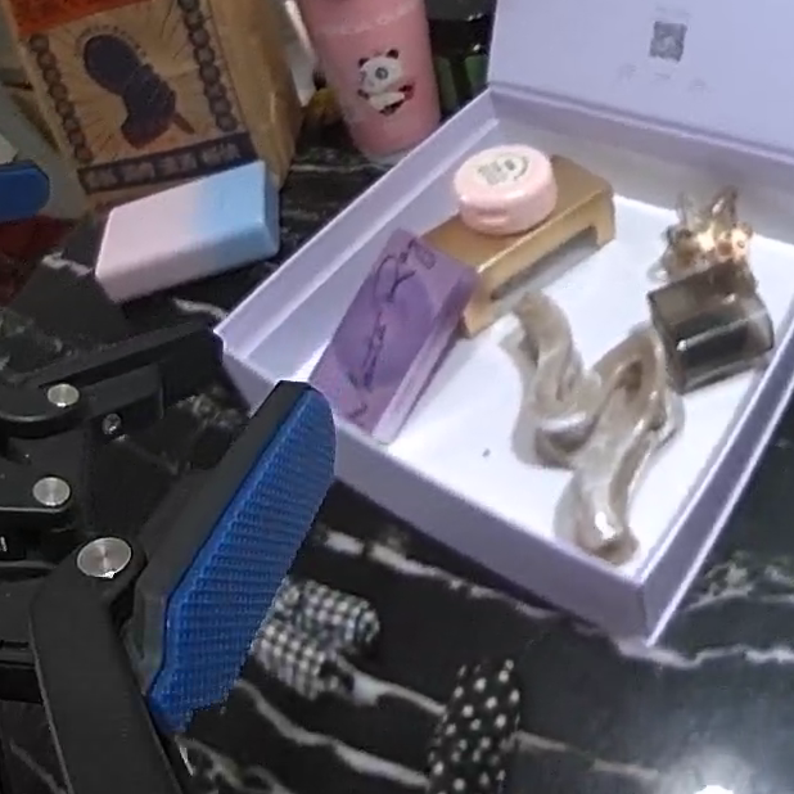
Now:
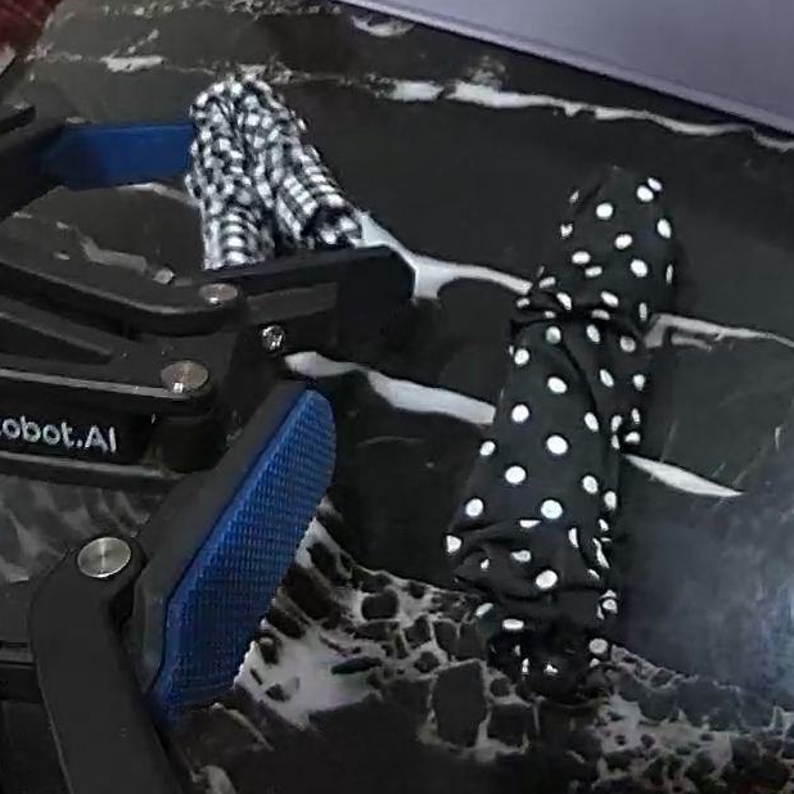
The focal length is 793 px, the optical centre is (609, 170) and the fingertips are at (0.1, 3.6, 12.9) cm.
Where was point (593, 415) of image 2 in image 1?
out of view
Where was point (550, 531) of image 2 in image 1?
out of view
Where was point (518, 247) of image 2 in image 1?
[423, 675]
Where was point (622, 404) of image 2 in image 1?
[493, 790]
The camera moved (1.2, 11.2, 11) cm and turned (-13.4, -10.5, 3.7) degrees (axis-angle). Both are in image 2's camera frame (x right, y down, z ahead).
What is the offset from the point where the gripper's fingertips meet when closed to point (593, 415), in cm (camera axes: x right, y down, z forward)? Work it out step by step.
Match in image 1: out of view, so can't triangulate
Depth ≈ 13.0 cm
Right of the camera ≈ -0.3 cm
Down from the camera ≈ 4.2 cm
From the fingertips = (right, down, depth) − fingertips = (-0.3, 4.2, 13.0) − (0.1, 3.6, 12.9) = (-0.4, 0.6, 0.1) cm
Would closing now pinch that exact spot? yes
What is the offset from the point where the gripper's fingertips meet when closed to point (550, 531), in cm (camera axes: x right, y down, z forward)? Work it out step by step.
Match in image 1: out of view, so can't triangulate
Depth ≈ 11.2 cm
Right of the camera ≈ -0.9 cm
Down from the camera ≈ 5.5 cm
From the fingertips = (right, down, depth) − fingertips = (-0.9, 5.5, 11.2) − (0.1, 3.6, 12.9) = (-1.0, 1.9, -1.7) cm
Would closing now pinch that exact spot? maybe
